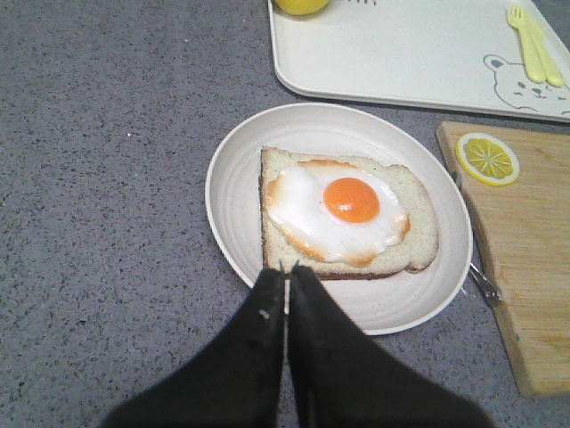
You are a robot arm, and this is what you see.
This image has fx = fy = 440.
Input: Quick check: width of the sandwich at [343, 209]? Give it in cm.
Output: About 13.5 cm
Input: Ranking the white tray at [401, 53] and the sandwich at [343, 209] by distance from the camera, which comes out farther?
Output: The white tray
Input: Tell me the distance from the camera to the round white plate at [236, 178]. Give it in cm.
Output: About 33.4 cm
